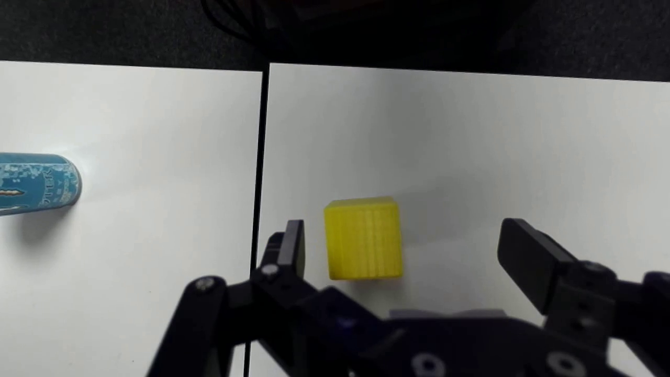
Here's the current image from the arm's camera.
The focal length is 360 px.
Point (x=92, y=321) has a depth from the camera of 43.6 centimetres.
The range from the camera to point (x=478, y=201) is 36.8 centimetres.
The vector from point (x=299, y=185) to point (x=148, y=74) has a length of 21.6 centimetres.
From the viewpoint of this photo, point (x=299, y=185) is 39.1 centimetres away.
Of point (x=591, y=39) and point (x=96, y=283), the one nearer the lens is point (x=96, y=283).
